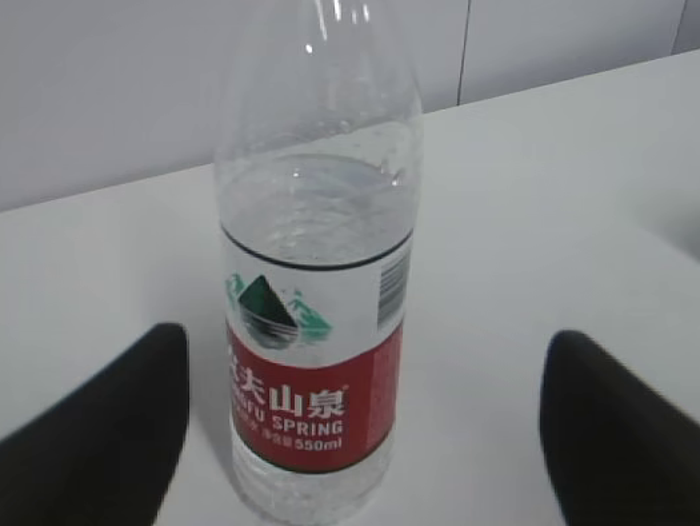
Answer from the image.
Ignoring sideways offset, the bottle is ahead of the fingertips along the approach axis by 0.070 m.
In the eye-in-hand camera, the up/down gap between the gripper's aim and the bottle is 0.017 m up.
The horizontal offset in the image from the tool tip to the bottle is 0.014 m left.
